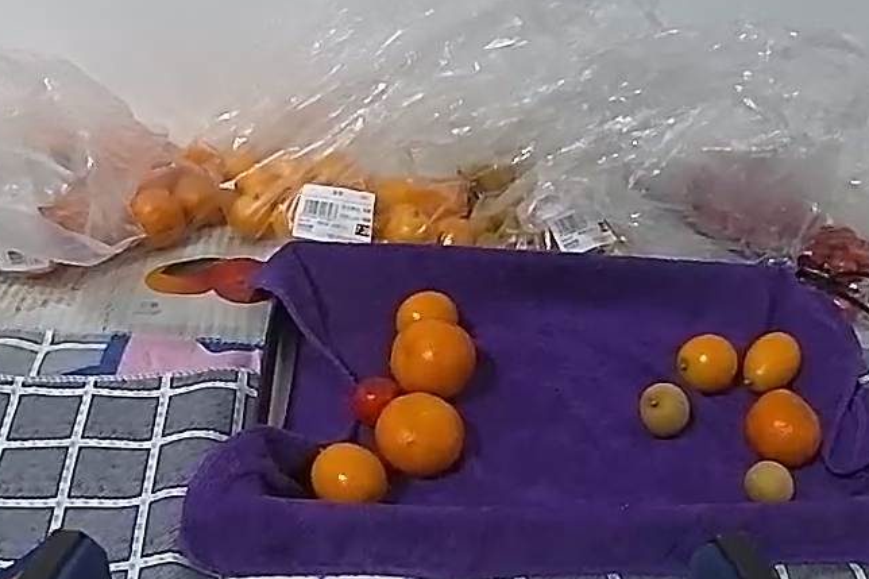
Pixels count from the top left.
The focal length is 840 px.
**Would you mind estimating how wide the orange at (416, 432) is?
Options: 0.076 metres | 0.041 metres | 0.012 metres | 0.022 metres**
0.041 metres

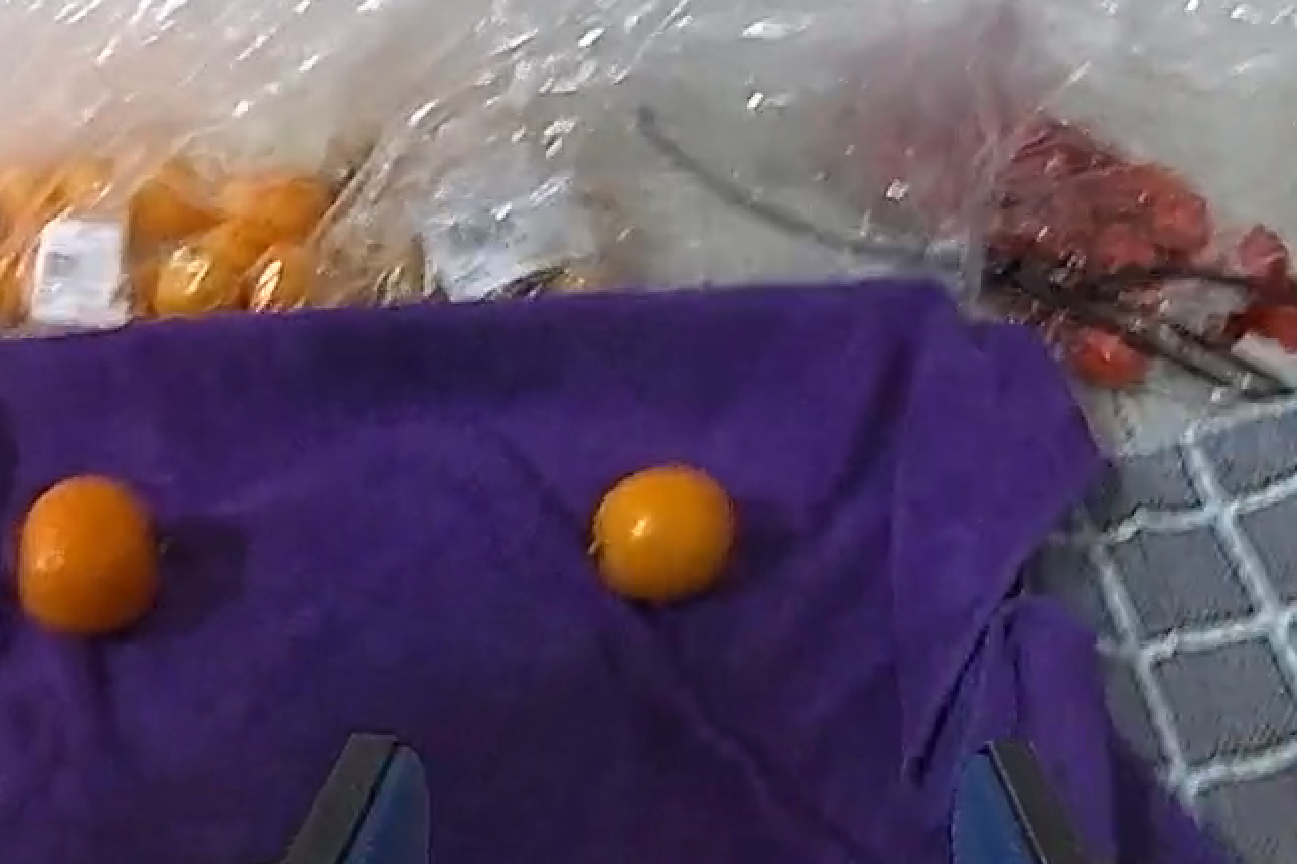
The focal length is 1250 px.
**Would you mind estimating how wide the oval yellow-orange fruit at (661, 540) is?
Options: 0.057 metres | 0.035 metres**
0.035 metres

